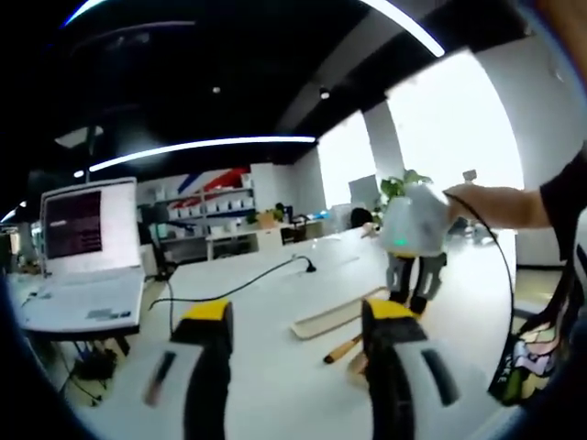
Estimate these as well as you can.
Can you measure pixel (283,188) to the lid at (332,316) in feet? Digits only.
17.3
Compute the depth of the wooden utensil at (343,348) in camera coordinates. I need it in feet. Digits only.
0.7
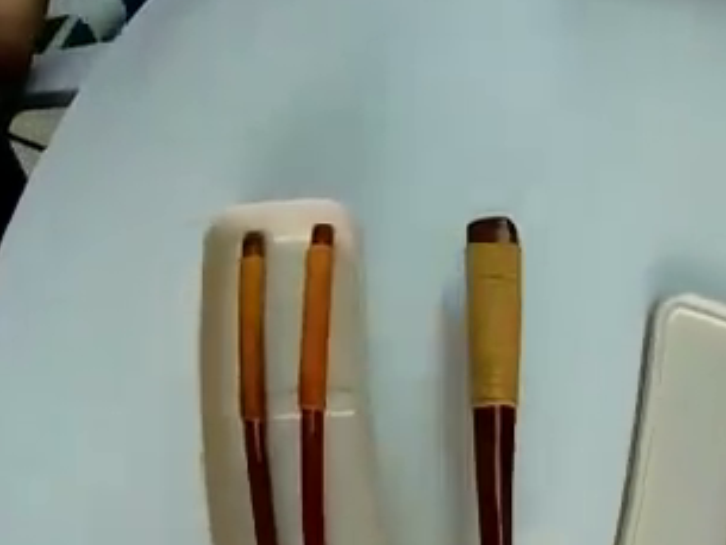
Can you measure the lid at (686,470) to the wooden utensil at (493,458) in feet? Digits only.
0.3
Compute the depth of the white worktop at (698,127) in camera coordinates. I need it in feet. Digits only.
0.7
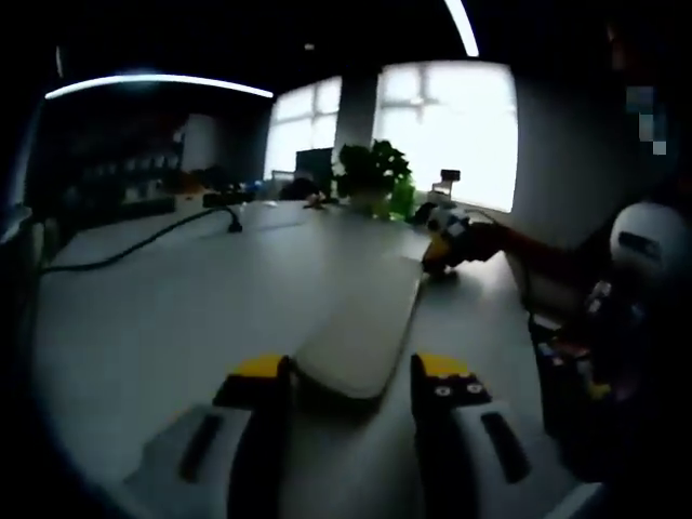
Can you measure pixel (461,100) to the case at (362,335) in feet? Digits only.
9.1
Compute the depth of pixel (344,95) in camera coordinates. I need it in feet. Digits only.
8.5
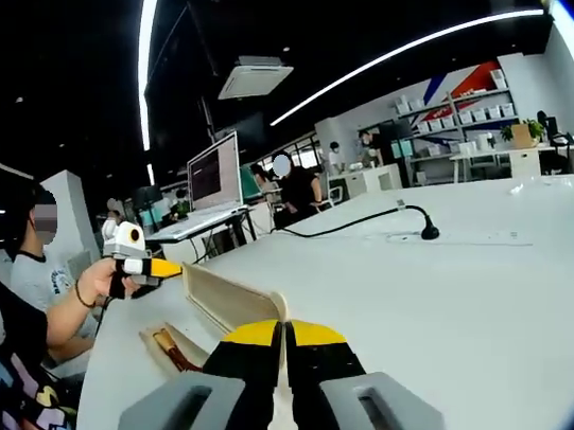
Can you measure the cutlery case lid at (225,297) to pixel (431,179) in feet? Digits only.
16.6
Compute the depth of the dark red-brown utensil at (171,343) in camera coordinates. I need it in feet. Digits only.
0.7
